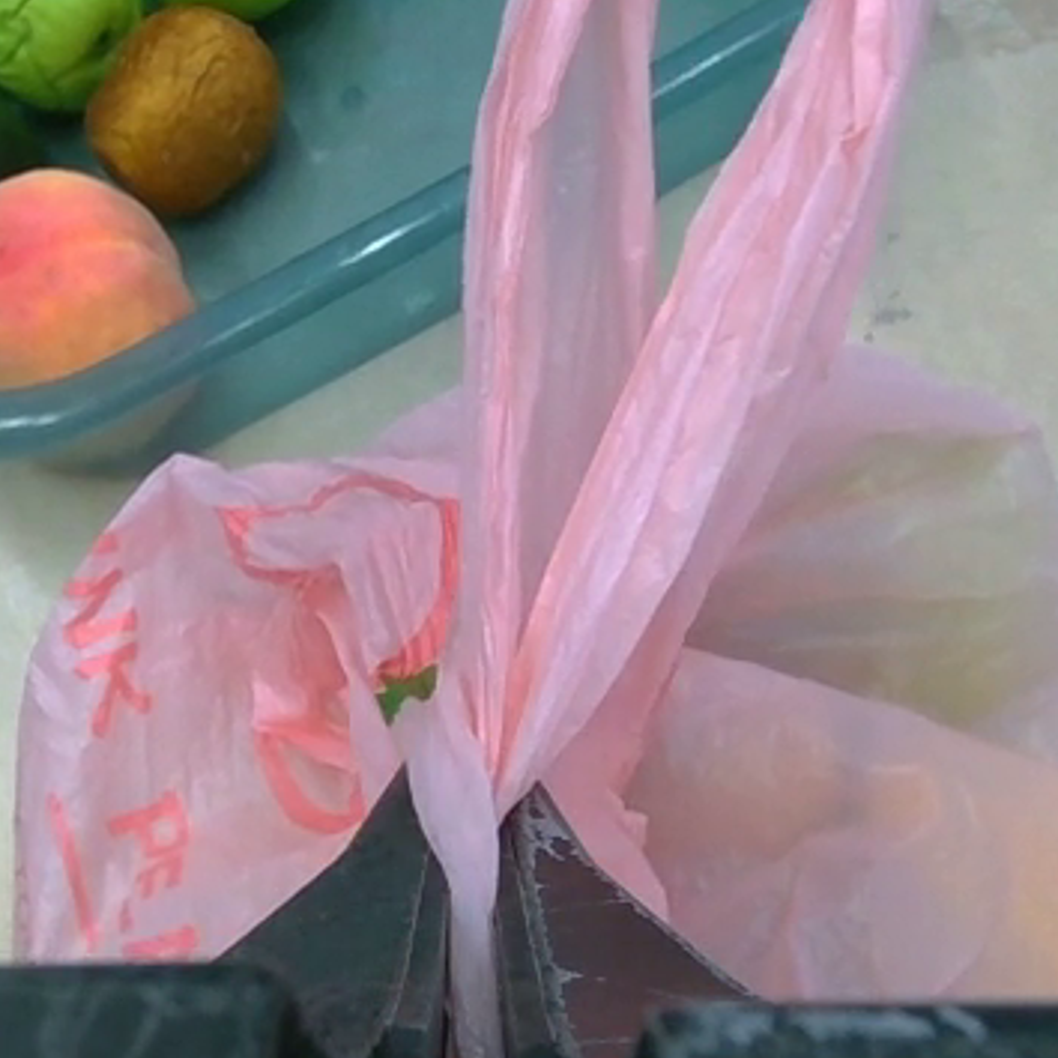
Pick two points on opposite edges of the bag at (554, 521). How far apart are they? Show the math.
Physical span ≈ 21.1 cm
Edges: (33, 656), (999, 406)
Span in pixels = sqrt((999 - 33)^2 + (656 - 406)^2) = 998 px
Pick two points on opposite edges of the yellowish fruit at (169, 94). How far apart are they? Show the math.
Physical span ≈ 5.4 cm
Edges: (117, 55), (261, 163)
Span in pixels = sqrt((261 - 117)^2 + (163 - 55)^2) = 180 px
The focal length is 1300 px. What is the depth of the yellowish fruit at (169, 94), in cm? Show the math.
Depth = focal length * physical span / span in pixels = 1300 * 5.4 / 180 = 39.0 cm
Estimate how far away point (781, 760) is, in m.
0.241
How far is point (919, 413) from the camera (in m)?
0.282
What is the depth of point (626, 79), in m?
0.118
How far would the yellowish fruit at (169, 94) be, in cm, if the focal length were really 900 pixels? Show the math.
Depth = focal length * physical span / span in pixels = 900 * 5.4 / 180 = 27.0 cm
